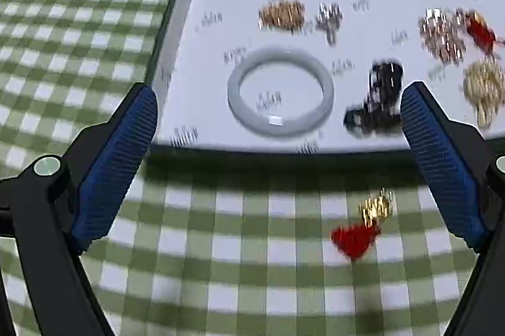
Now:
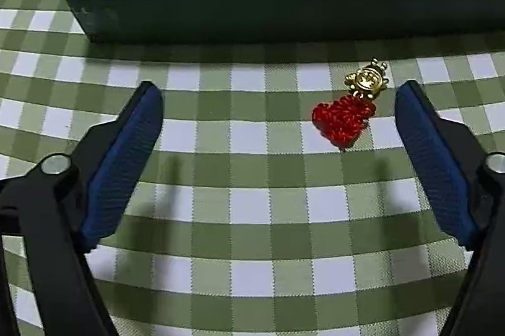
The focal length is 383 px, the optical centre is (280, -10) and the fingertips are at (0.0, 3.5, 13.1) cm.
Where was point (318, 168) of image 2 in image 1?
[334, 275]
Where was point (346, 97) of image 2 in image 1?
[358, 223]
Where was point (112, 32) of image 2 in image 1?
[168, 157]
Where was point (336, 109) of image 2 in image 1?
[350, 232]
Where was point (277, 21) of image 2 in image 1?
[307, 161]
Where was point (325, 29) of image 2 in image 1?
[345, 168]
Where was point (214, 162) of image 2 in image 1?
[254, 270]
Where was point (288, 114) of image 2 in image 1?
[313, 234]
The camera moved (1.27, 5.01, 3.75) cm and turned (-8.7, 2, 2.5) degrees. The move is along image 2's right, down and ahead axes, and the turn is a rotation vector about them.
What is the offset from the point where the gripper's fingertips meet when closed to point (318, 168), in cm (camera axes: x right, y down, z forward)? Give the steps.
In image 1: (334, 275)
Lens distortion: too large to triangulate
Estimated depth ≈ 13.6 cm
Right of the camera ≈ 1.5 cm
Down from the camera ≈ 6.9 cm
Offset = (right, down, depth) - fingertips = (1.5, 6.9, 13.6) - (0.0, 3.5, 13.1) = (1.5, 3.4, 0.5) cm
Is that point where the fingertips would close? no
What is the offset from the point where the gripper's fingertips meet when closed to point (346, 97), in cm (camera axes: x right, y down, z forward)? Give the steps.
In image 1: (358, 223)
Lens distortion: too large to triangulate
Estimated depth ≈ 15.1 cm
Right of the camera ≈ 2.7 cm
Down from the camera ≈ 4.4 cm
Offset = (right, down, depth) - fingertips = (2.7, 4.4, 15.1) - (0.0, 3.5, 13.1) = (2.7, 0.9, 2.0) cm
Is that point where the fingertips would close? no
